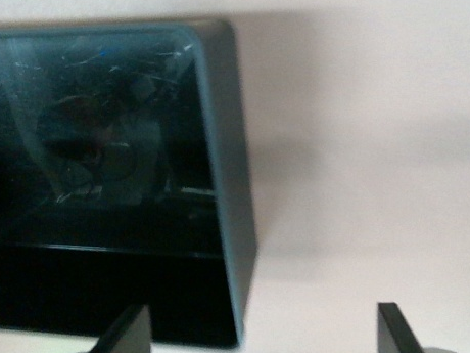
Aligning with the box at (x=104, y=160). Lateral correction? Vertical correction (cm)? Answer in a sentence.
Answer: Jog 15.1 cm to the left and 4.3 cm up.
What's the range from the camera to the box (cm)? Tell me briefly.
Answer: Close to 34.9 cm.
